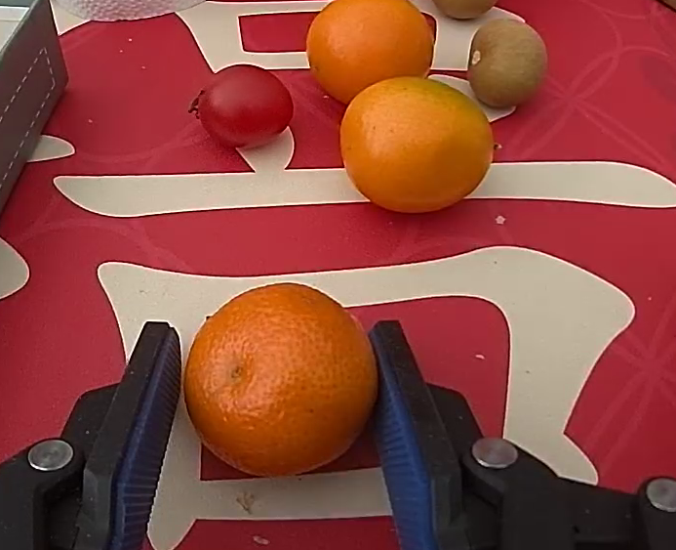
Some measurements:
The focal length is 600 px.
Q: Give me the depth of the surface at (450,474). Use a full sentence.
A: Seen from the camera, the surface at (450,474) lies at a depth of 8.1 cm.
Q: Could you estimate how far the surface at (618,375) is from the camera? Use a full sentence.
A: The estimated depth of the surface at (618,375) from the camera is 13.4 cm.
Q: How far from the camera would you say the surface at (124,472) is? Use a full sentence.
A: From the viewpoint of this photo, the surface at (124,472) is 7.8 cm away.
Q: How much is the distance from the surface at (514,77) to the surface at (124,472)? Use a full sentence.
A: Taking depth into account, the surface at (514,77) and the surface at (124,472) are 14.6 cm apart.
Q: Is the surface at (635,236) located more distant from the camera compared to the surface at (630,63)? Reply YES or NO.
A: NO
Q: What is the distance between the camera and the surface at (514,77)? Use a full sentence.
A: The z-distance from the camera to the surface at (514,77) is 16.3 cm.
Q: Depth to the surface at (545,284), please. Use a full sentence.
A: The z-distance from the camera to the surface at (545,284) is 14.6 cm.
